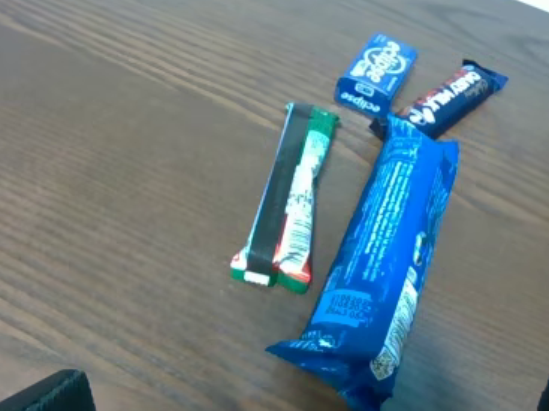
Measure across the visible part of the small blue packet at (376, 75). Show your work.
Real size ≈ 3.8 cm
Edges: (352, 63), (400, 87)
Size in the image = √((400 − 352)² + (87 − 63)²) = 54 px
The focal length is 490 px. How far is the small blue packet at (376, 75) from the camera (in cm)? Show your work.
Depth = focal length × real size ÷ size in the image = 490 × 3.8 ÷ 54 = 34.5 cm
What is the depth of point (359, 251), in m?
0.218
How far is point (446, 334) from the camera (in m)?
0.250
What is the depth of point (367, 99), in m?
0.339
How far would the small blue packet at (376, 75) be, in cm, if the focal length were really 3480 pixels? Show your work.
Depth = focal length × real size ÷ size in the image = 3480 × 3.8 ÷ 54 = 244.9 cm
